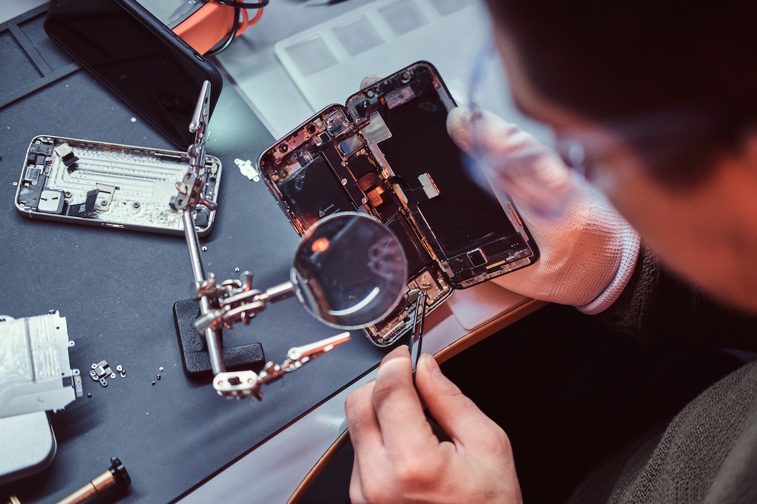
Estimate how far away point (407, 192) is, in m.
0.659
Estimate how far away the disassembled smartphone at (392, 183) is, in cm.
68.0
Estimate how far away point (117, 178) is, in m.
0.711
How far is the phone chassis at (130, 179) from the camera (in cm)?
71.4
